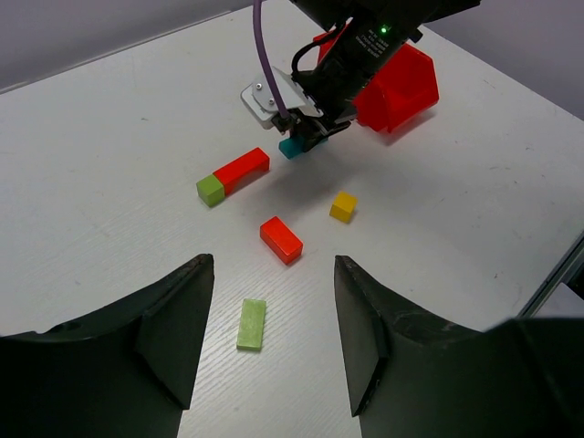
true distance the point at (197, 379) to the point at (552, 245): 47.1 cm
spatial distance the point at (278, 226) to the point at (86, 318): 34.0 cm
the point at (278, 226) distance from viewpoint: 41.9 cm
